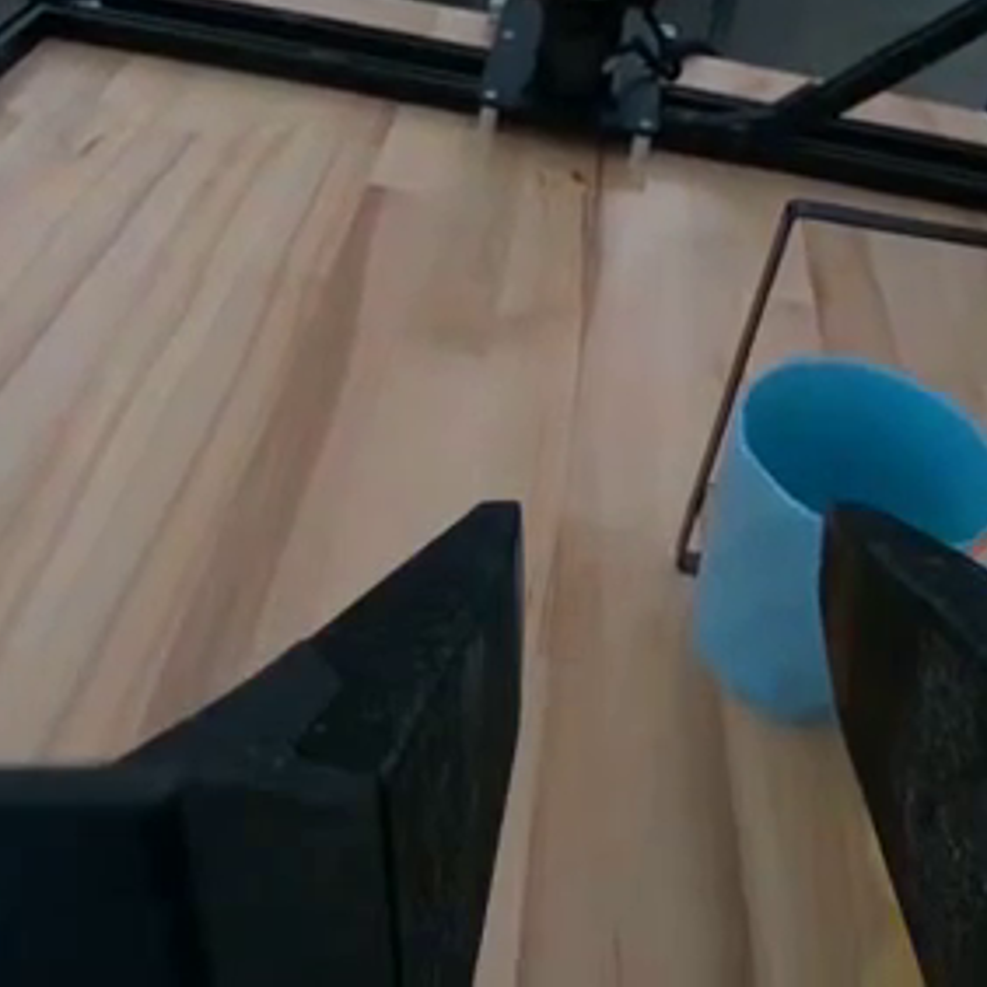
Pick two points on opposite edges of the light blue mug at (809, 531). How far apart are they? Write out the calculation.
Real span: about 12.1 cm
Edge pixels: (694, 636), (950, 404)
Apparent span = sqrt((950 - 694)^2 + (636 - 404)^2) = 345 px
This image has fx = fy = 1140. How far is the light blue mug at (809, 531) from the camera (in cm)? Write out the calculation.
Distance from the camera = focal length * real span / apparent span = 1140 * 12.1 / 345 = 40.0 cm
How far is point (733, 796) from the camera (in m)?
0.416
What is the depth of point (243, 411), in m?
0.526
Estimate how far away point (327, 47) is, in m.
0.831
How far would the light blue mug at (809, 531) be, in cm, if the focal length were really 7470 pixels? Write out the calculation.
Distance from the camera = focal length * real span / apparent span = 7470 * 12.1 / 345 = 262.0 cm
